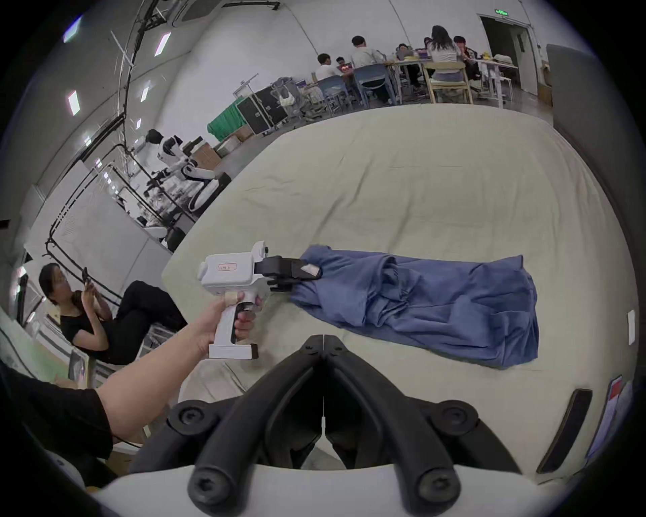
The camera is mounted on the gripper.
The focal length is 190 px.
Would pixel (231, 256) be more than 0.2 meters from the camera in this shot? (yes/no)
yes
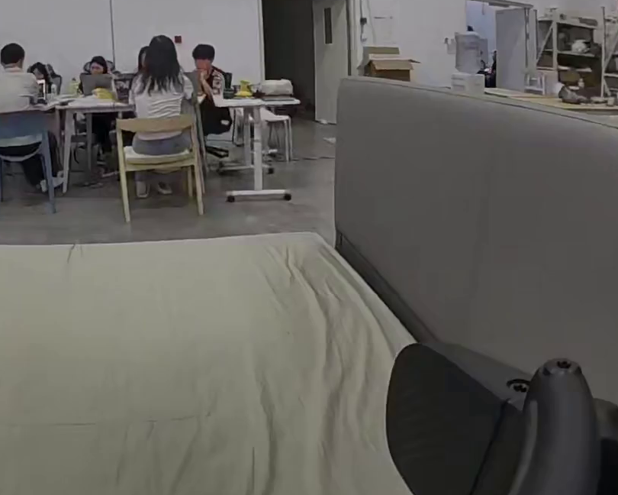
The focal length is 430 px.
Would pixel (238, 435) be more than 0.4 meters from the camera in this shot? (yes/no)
yes
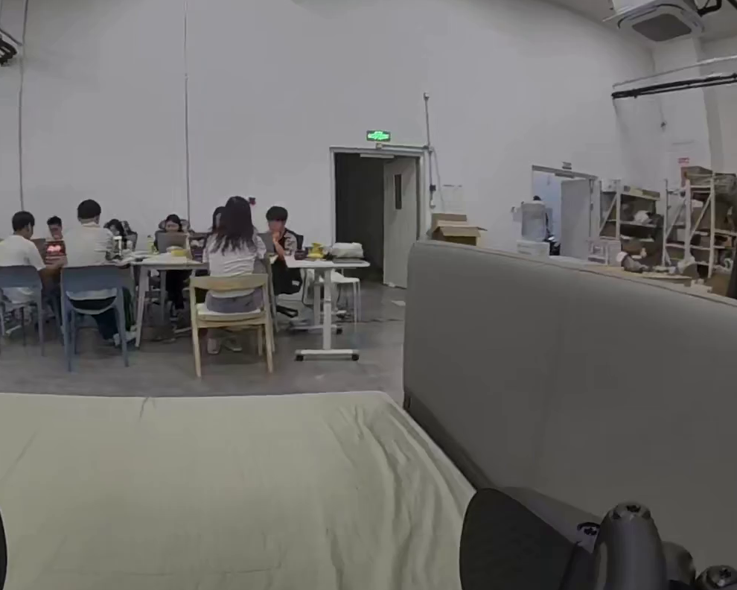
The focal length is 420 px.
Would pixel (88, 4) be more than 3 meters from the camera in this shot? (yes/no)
yes
